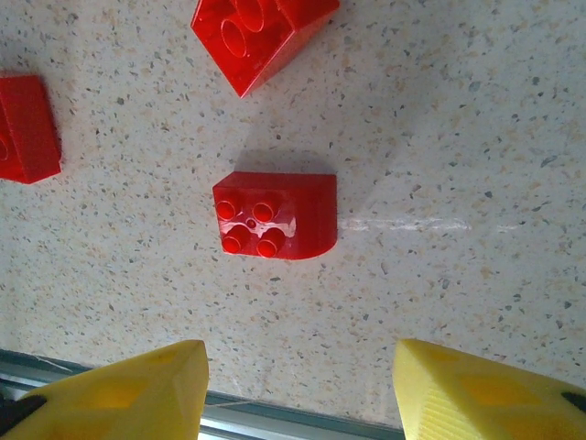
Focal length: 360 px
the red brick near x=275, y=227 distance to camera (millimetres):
144
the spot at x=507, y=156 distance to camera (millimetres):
126
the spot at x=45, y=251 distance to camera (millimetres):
228
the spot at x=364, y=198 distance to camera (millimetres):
149
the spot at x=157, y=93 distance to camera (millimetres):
155
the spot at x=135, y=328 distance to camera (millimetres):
236
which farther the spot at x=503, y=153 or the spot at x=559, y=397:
spot at x=503, y=153
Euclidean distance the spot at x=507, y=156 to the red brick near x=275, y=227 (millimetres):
89
